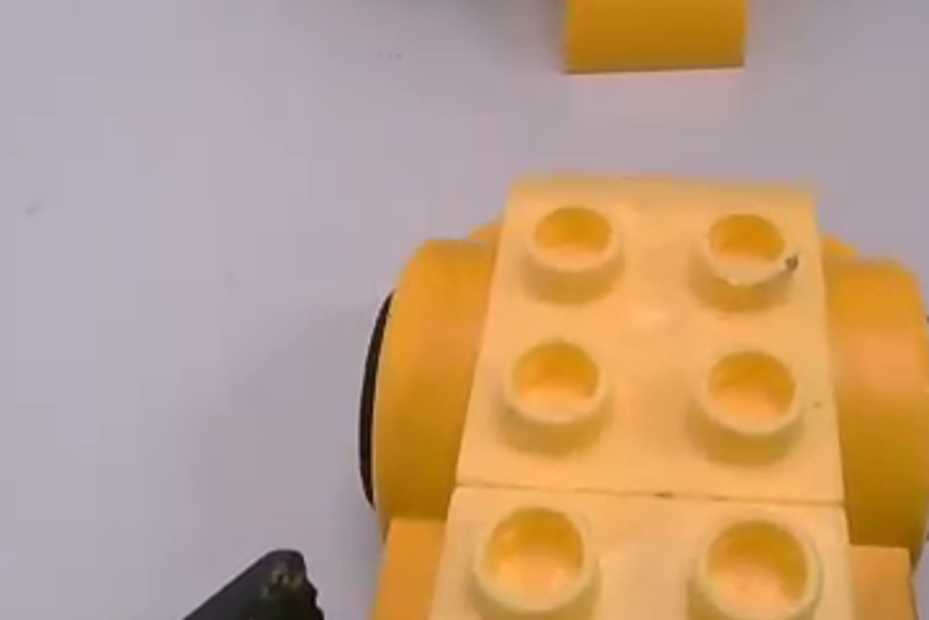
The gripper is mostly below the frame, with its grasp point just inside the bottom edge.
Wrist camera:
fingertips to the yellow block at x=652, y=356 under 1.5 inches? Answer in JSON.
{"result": true}

